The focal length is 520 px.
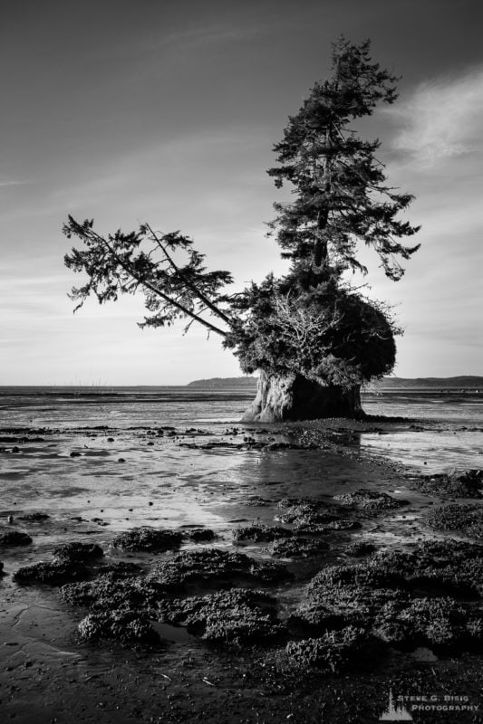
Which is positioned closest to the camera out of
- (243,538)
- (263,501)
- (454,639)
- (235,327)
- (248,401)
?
(454,639)

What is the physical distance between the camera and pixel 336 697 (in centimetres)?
336

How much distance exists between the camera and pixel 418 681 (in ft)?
11.5

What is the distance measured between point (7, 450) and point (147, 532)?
11.0 metres

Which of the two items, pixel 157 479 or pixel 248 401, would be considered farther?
pixel 248 401

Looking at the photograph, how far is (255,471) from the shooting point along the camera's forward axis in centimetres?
1248

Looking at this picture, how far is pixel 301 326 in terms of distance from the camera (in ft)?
87.9

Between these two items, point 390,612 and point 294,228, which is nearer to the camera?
point 390,612

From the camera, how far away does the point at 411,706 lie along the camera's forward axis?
3.26m

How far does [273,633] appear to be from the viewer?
4145 mm

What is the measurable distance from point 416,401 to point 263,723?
60.2m

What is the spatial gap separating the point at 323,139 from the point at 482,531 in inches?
1116

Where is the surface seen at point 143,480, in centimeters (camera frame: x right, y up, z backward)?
(-212, -256, -1124)

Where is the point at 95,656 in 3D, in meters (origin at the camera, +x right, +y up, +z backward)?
(-1.08, -2.17, -3.82)

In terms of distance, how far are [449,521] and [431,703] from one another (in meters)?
4.67

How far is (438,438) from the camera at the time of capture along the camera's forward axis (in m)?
20.7

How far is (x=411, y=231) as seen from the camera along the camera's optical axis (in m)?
28.4

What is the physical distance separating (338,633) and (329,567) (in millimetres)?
1598

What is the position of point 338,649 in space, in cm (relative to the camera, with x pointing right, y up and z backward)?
(71, -212, -381)

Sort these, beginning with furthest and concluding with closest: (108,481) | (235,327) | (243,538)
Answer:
(235,327), (108,481), (243,538)

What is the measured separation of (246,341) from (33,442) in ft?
43.6

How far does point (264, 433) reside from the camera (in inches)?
884
